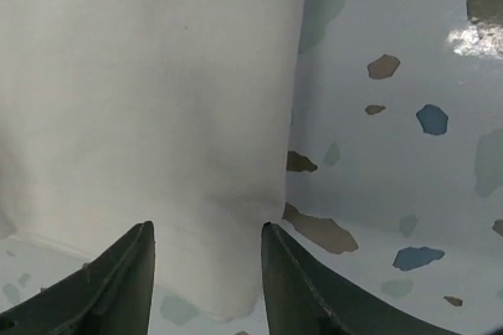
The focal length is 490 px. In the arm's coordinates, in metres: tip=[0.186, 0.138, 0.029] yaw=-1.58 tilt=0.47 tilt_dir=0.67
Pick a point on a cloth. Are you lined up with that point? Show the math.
Cloth: pixel (91, 42)
Spot straight below the gripper: (223, 202)
Offset right in the image ≈ -0.042 m
Offset up in the image ≈ 0.051 m
Image right, in the arm's axes = (cos(yaw), sin(yaw)) = (cos(-1.58), sin(-1.58)) = (-0.009, -1.000)
Image up, in the arm's axes = (-sin(yaw), cos(yaw)) = (1.000, -0.009)
Move = offset right * image right + offset up * image up = -0.042 * (-0.009, -1.000) + 0.051 * (1.000, -0.009) = (0.051, 0.042) m
Goal = tip + move = (0.186, 0.138) + (0.051, 0.042) = (0.237, 0.180) m
Distance to move = sqrt(0.051^2 + 0.042^2) = 0.066 m
Lined up (within 0.02 m)? 0.066 >= 0.02, so no
